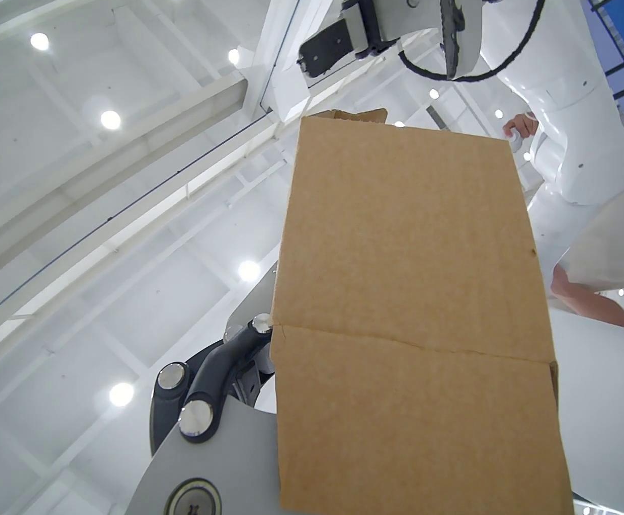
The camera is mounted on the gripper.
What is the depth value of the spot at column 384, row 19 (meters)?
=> 0.16 m
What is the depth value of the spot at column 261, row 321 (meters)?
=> 0.08 m
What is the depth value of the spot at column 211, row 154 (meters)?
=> 3.53 m
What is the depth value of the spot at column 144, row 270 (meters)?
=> 3.50 m
